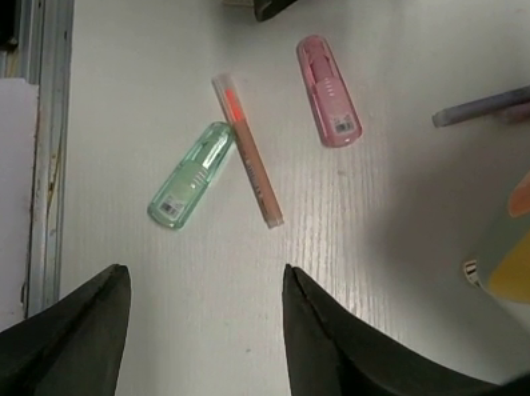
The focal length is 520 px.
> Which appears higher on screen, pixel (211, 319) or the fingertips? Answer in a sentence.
In the photo, the fingertips appear higher than pixel (211, 319).
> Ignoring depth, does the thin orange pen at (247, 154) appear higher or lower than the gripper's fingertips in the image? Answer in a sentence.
In the image, the thin orange pen at (247, 154) appears higher than the gripper's fingertips.
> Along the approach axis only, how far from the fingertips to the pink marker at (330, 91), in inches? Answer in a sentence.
Moving straight along its axis, the tool tip reaches the level of the pink marker at (330, 91) after 9.1 inches.
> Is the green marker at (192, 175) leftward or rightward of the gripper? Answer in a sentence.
In the photo, the green marker at (192, 175) is found to the left of the gripper.
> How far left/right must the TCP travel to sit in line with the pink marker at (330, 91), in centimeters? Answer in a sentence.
The left/right gap between the gripper fingers and the pink marker at (330, 91) measures 7.9 centimeters right.
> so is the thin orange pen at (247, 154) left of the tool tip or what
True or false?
false
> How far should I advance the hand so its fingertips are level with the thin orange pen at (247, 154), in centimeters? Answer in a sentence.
Along the gripper's pointing direction, the thin orange pen at (247, 154) lies ahead of the fingertips by 19.4 centimeters.
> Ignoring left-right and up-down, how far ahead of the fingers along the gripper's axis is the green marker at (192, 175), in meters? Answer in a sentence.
The forward offset of the green marker at (192, 175) from the gripper's fingertips along the gripper's pointing direction is 0.180 meters.
